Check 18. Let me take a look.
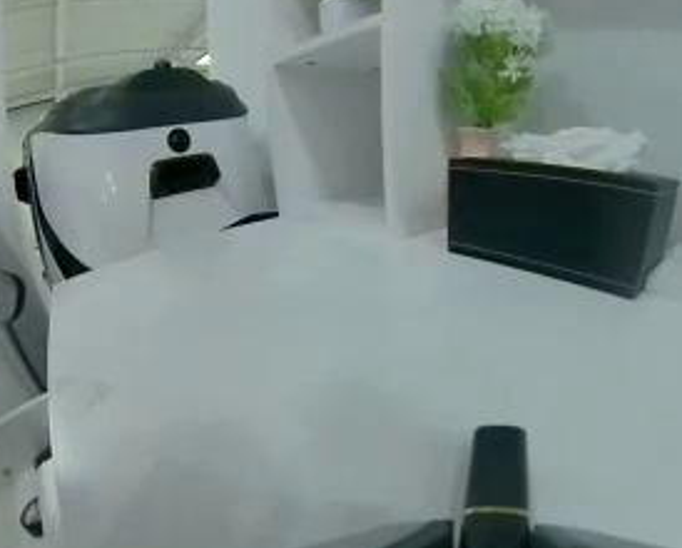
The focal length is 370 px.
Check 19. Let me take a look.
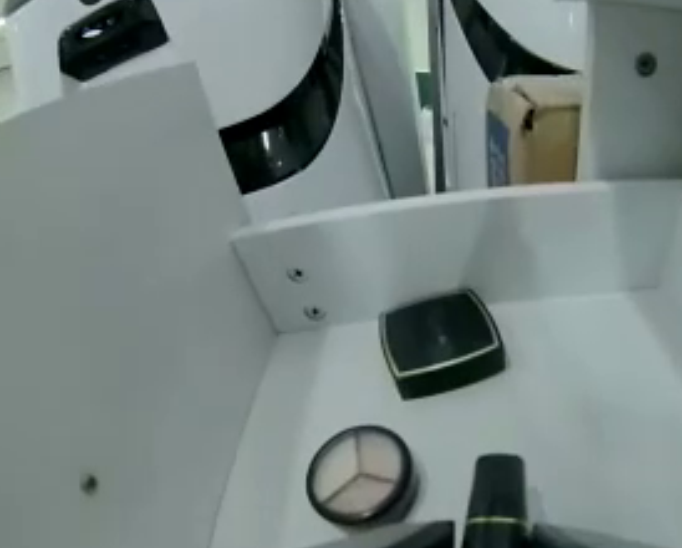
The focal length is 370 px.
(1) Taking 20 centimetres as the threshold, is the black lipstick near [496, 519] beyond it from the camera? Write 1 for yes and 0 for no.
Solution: 0
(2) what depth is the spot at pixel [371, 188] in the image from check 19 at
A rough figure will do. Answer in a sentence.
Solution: The spot at pixel [371, 188] in the image from check 19 lies at roughly 71 centimetres from the camera.
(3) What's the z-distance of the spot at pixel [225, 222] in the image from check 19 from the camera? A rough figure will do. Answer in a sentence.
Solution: The spot at pixel [225, 222] in the image from check 19 sits 25 centimetres from the camera.
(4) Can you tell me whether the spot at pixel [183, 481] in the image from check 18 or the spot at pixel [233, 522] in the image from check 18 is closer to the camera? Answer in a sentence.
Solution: Weighing the spot at pixel [183, 481] in the image from check 18 against the spot at pixel [233, 522] in the image from check 18 for camera distance, the nearer is the spot at pixel [233, 522] in the image from check 18.
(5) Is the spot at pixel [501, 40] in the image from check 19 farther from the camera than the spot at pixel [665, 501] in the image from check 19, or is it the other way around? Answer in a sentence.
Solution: Out of the spot at pixel [501, 40] in the image from check 19 and the spot at pixel [665, 501] in the image from check 19, the one further from the camera is the spot at pixel [501, 40] in the image from check 19.
